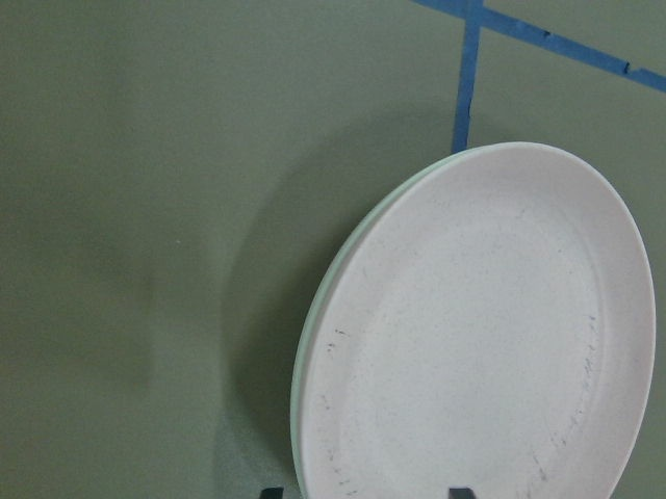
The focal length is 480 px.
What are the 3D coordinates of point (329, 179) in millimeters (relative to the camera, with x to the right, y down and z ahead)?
(-2, -33, 216)

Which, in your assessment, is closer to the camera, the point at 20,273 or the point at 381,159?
the point at 20,273

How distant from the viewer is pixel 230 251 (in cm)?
20.0

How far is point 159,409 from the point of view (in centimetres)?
19.5

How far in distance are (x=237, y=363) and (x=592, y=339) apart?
0.688 ft

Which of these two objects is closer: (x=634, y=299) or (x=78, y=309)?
(x=78, y=309)

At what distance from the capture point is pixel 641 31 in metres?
0.29

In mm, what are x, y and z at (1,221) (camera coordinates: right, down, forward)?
(-114, -10, 165)

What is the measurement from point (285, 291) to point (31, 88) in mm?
120

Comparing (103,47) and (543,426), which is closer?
(103,47)

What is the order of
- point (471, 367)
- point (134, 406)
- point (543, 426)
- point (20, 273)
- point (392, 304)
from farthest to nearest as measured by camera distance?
point (543, 426) > point (471, 367) > point (392, 304) > point (134, 406) > point (20, 273)

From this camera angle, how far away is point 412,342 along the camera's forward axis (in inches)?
9.11

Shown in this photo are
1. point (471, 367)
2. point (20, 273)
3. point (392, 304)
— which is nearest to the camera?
point (20, 273)

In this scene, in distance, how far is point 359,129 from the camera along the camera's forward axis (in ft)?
0.72

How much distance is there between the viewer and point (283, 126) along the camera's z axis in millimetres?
204

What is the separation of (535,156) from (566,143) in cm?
7.2

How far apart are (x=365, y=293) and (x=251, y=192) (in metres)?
0.07

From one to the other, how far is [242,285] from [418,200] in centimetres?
8.2

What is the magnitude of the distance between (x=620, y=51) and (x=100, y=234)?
0.994 ft

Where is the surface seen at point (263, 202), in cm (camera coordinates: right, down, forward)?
(-2.9, -2.1, 20.4)

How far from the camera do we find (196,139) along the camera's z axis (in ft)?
0.62

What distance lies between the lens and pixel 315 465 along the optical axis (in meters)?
0.19

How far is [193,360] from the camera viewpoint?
19.9cm
